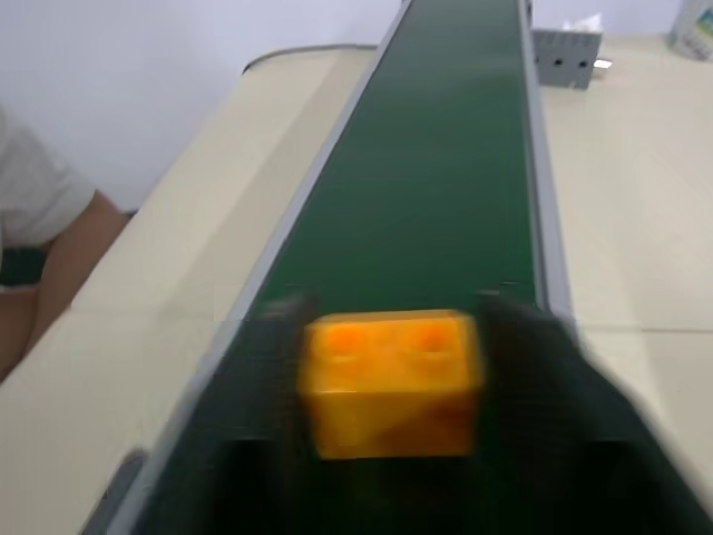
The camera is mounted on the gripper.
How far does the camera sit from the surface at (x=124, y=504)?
64 millimetres
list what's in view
A gripper holding a toy brick, a conveyor belt, a pale tabletop, a cable, a grey metal box, part of a person's arm and a partly visible item at the top right.
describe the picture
A dark gripper holds a bright yellow-orange toy brick over a green belt on a cream table, with someone's arm at the left and a grey metal box near the far end.
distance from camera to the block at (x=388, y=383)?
85 millimetres
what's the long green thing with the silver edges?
It looks like a conveyor belt.
